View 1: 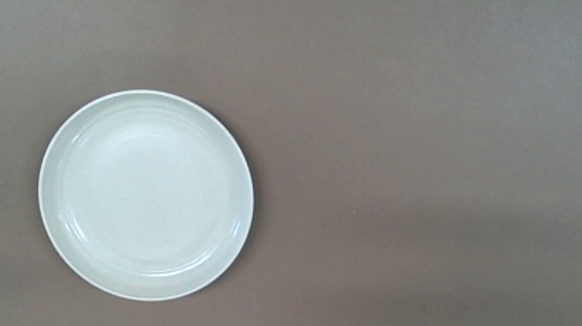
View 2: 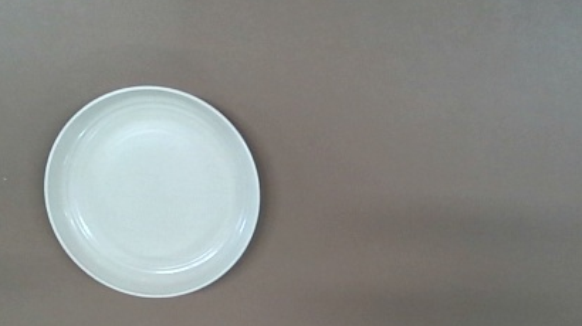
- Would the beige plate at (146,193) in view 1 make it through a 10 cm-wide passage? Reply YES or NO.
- NO.
